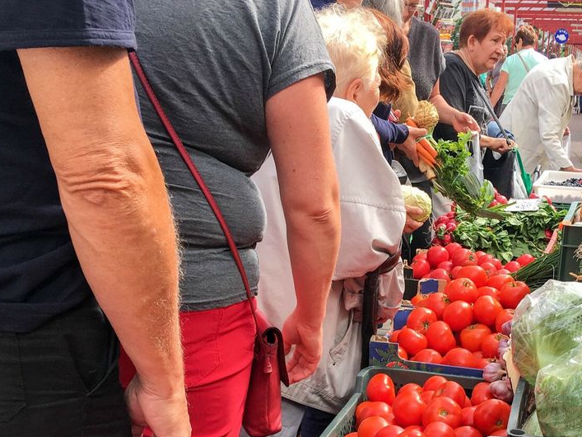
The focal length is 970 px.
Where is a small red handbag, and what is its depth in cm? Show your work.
Location: (265, 335)
Edges: (132, 50), (281, 427)
Apparent span = sqrt((281 - 132)^2 + (427 - 50)^2) = 405 px
Real span: about 56.1 cm
Distance from the camera = focal length * real span / apparent span = 970 * 56.1 / 405 = 134.4 cm
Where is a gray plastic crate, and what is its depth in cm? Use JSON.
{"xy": [350, 425], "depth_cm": 166.0}
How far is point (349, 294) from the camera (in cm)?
176.1
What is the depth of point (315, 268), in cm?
134.7
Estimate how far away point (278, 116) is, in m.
1.187
